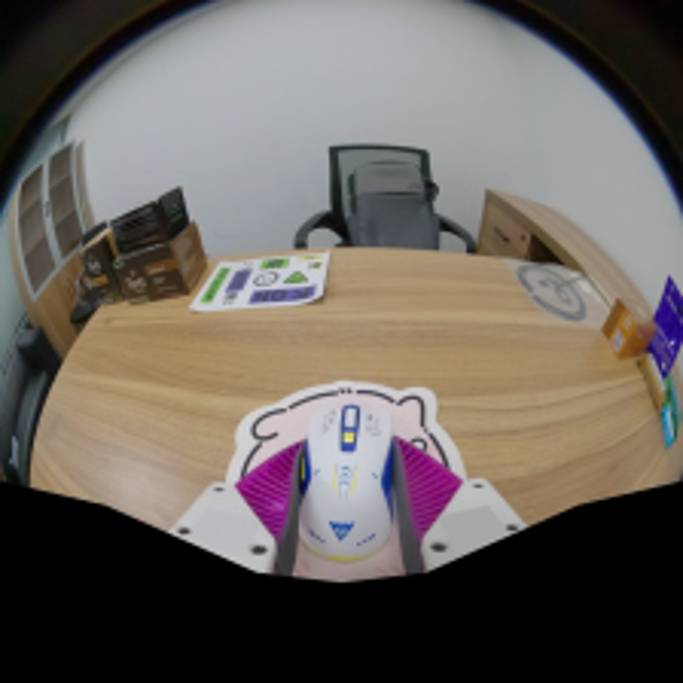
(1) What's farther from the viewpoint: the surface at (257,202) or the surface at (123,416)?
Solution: the surface at (257,202)
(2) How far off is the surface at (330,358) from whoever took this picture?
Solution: 274 mm
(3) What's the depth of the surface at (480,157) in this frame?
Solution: 1105 mm
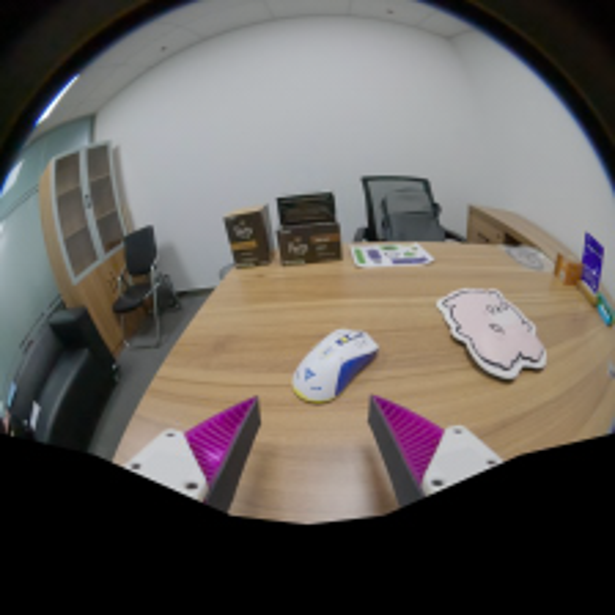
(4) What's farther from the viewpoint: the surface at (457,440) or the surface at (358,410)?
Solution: the surface at (358,410)
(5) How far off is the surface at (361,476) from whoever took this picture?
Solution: 179 mm
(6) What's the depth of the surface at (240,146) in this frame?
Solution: 1426 mm
